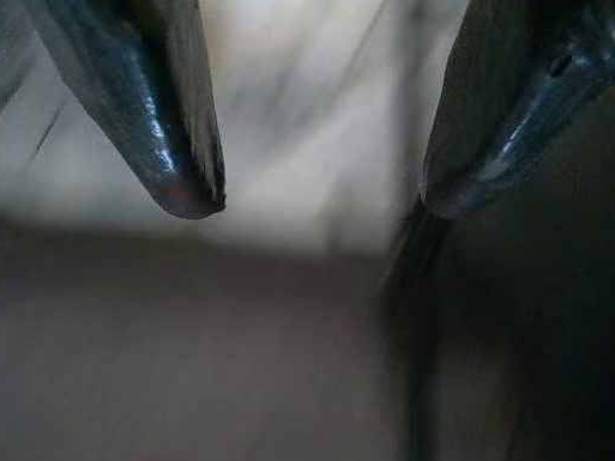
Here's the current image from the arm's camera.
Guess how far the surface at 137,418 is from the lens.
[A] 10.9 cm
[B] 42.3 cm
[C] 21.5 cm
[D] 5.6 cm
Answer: [B] 42.3 cm
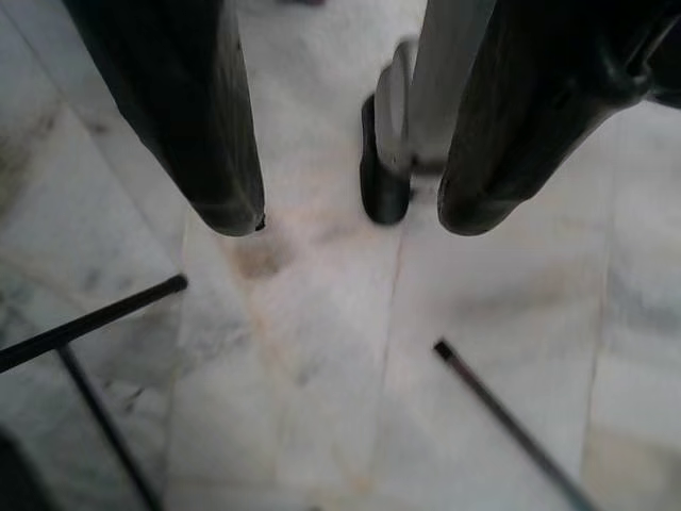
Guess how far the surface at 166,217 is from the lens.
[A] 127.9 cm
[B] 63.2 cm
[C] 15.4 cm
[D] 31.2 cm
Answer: [B] 63.2 cm
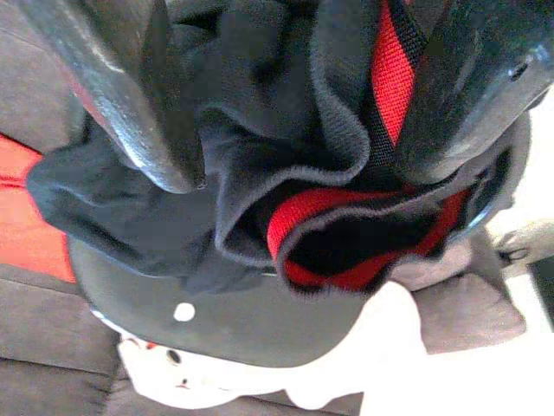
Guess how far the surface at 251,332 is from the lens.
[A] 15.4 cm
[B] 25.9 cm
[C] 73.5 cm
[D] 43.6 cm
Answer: [D] 43.6 cm
